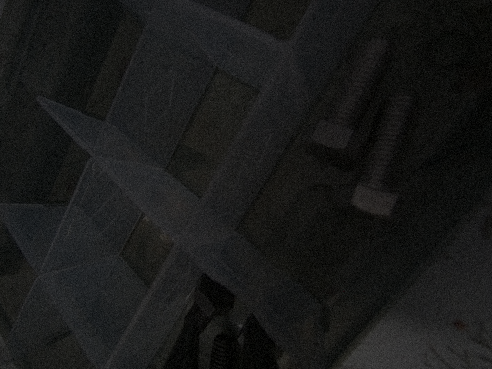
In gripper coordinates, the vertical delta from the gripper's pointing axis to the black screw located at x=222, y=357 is 1.6 inches down.
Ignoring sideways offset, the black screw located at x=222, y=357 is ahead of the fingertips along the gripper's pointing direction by 0.5 inches.
